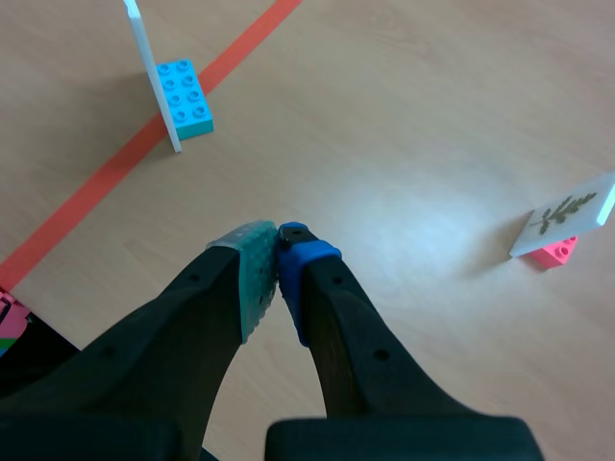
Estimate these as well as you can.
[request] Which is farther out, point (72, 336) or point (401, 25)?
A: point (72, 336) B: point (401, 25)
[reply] B
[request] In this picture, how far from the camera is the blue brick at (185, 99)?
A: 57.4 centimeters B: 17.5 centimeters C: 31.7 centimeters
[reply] C
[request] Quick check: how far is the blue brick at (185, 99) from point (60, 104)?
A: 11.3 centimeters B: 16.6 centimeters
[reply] A
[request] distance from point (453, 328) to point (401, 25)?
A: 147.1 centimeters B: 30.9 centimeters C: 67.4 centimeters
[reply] B
